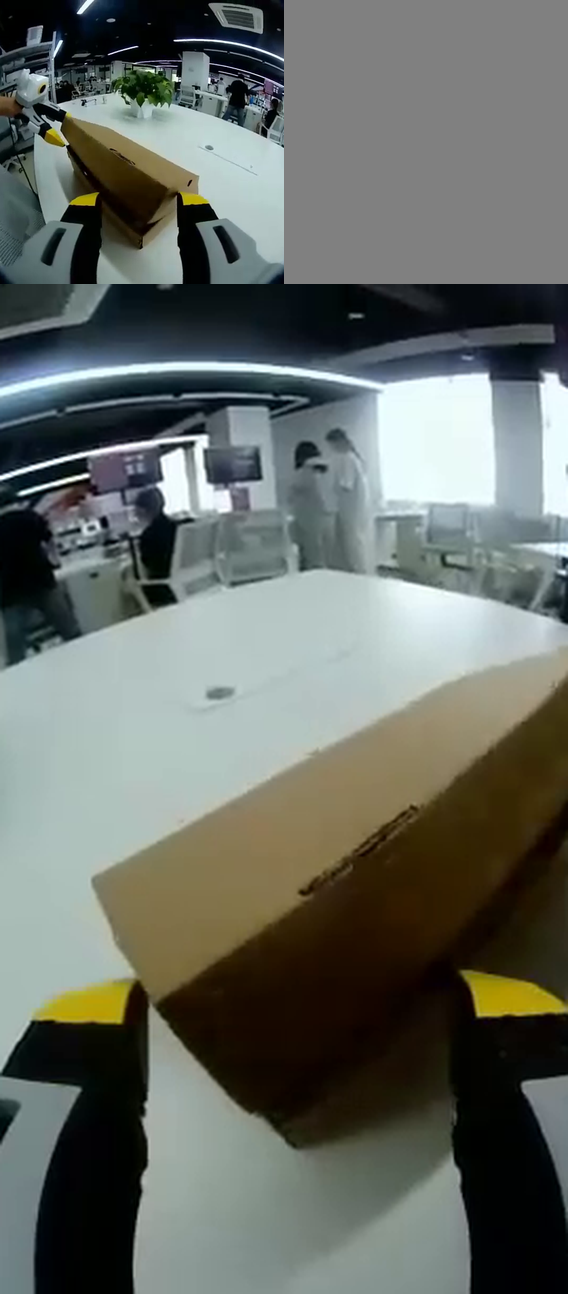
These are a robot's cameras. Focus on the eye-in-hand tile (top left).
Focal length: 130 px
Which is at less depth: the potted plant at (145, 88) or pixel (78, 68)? the potted plant at (145, 88)
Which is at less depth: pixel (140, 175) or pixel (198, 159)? pixel (140, 175)
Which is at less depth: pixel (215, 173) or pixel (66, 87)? pixel (215, 173)
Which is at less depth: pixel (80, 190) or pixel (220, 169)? pixel (80, 190)
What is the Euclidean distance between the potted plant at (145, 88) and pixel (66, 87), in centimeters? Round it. 273 cm
